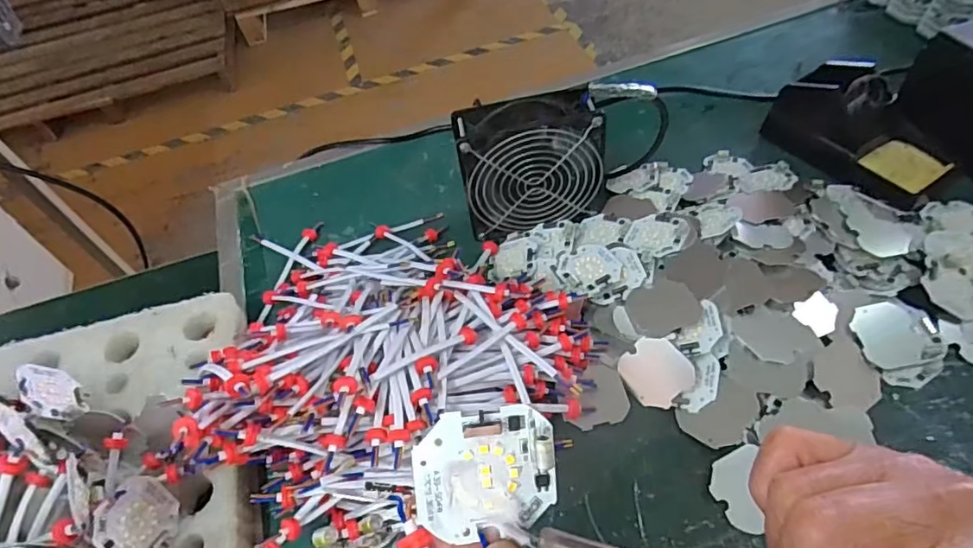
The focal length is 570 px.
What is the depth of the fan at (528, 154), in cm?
49.2
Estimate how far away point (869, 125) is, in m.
0.476
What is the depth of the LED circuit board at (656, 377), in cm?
41.0
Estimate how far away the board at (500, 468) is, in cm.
19.0
